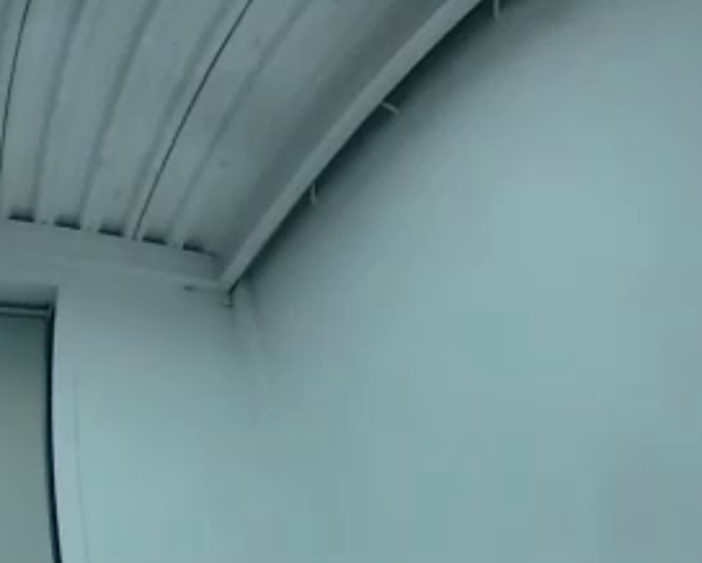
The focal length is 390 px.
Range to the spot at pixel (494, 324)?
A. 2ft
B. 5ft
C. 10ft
B. 5ft

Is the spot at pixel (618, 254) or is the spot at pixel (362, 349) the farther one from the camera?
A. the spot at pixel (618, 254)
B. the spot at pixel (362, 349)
B. the spot at pixel (362, 349)

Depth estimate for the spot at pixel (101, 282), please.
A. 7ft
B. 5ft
A. 7ft

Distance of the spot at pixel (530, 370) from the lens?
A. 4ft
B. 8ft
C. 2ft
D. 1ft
A. 4ft

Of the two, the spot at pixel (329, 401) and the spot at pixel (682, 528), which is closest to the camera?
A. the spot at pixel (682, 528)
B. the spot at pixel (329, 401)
A. the spot at pixel (682, 528)

